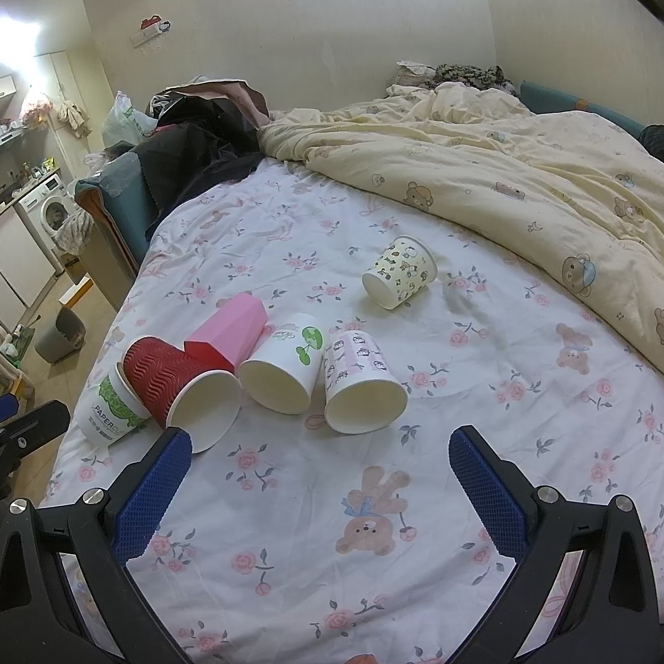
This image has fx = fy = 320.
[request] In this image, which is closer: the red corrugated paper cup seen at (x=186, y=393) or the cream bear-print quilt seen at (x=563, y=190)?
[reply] The red corrugated paper cup
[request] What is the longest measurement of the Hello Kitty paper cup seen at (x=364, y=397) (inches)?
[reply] 3.5 in
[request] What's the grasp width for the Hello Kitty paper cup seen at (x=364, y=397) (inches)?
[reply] 2.2 in
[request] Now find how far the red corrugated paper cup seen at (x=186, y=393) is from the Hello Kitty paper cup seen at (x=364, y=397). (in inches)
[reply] 5.7 in
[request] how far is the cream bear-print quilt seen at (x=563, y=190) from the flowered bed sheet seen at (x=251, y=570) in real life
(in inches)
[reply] 26.7 in
